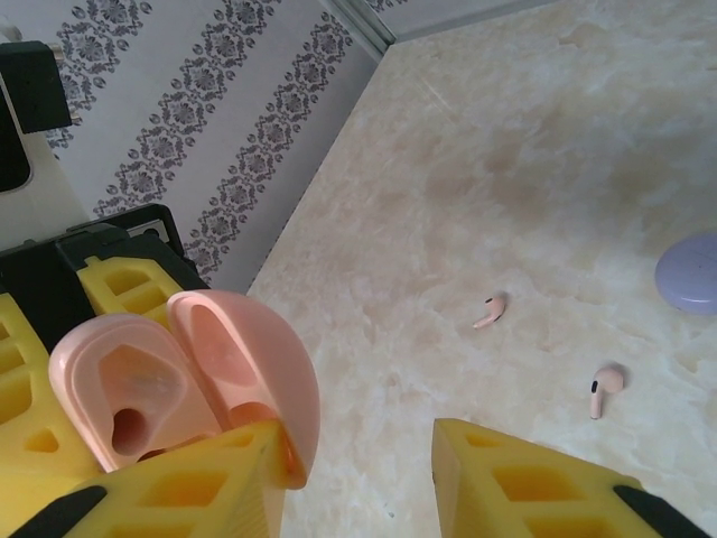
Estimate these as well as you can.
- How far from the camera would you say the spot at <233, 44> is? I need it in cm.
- approx. 66.5cm
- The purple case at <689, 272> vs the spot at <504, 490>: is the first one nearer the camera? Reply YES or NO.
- NO
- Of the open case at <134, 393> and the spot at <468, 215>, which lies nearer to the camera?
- the open case at <134, 393>
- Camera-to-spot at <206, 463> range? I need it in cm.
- approx. 7.1cm
